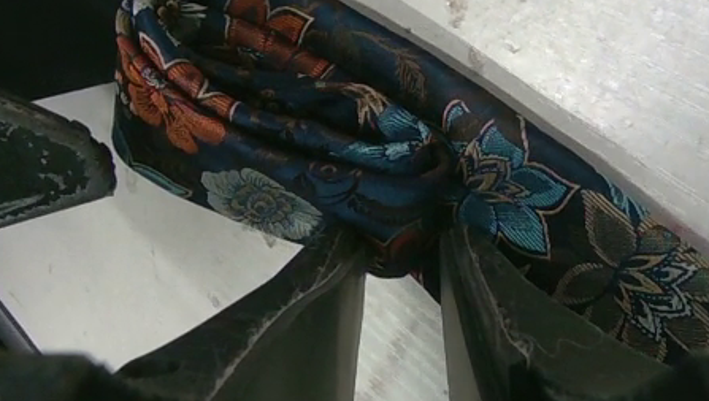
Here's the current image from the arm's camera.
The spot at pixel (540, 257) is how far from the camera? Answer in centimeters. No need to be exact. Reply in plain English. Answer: It's 13 cm away.
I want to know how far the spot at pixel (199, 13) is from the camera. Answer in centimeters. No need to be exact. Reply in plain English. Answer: It's 15 cm away.
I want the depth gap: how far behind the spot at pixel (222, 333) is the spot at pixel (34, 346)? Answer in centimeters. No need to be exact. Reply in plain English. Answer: 22 cm farther.
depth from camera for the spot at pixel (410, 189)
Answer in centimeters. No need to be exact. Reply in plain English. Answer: About 13 cm.
